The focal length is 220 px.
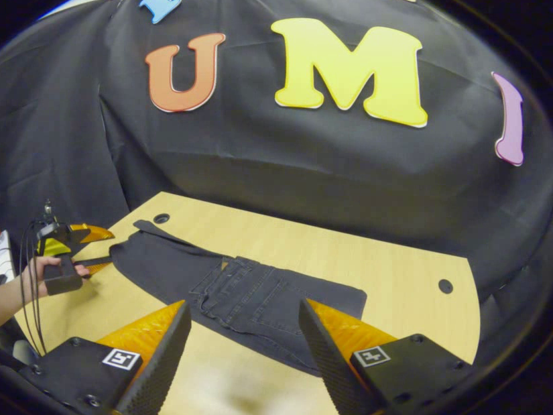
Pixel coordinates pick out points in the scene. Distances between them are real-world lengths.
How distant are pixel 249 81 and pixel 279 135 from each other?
181mm

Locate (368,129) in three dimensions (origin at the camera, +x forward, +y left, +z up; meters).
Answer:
(0.430, -0.215, 0.201)

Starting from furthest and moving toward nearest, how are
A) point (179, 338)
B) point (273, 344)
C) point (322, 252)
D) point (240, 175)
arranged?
point (240, 175) → point (322, 252) → point (273, 344) → point (179, 338)

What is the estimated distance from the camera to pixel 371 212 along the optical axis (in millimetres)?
537

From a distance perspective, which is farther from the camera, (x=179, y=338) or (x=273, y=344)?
(x=273, y=344)

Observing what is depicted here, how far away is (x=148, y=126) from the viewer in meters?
0.579

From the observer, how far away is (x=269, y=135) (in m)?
0.510

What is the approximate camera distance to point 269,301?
14.30 inches

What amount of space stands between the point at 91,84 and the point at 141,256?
2.207 ft

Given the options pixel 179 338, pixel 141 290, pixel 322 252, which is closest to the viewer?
pixel 179 338

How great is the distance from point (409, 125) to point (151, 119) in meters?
0.744

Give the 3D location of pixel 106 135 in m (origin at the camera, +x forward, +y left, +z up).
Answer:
(0.565, 0.605, 0.317)

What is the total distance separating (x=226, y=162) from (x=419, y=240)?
62.3cm

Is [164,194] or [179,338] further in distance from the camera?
[164,194]

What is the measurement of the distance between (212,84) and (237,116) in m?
0.131

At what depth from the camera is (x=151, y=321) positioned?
9.5cm

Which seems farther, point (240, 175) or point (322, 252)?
point (240, 175)

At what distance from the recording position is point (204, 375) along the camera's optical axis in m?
0.236

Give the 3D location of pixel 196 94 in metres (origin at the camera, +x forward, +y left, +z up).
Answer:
(0.498, 0.211, 0.369)

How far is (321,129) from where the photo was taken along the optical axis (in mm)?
465

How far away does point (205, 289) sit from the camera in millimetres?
378

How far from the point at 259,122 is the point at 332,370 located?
0.544 metres

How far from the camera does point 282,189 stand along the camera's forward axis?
582 mm
